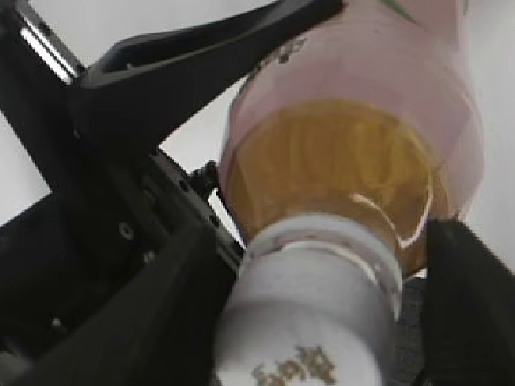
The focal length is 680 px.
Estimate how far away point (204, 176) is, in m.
0.26
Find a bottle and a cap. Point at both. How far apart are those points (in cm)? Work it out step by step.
Bottle: at (352, 142), depth: about 14.6 cm
Cap: at (306, 326), depth: about 11.2 cm
Gap across the image: about 3.1 cm
Depth gap = 14.6 - 11.2 = 3.4 cm
Straight-line distance = sqrt(gap across the image^2 + depth gap^2) = sqrt(3.1^2 + 3.4^2) = 4.6 cm
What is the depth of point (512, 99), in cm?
30.6
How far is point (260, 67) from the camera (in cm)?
17.8
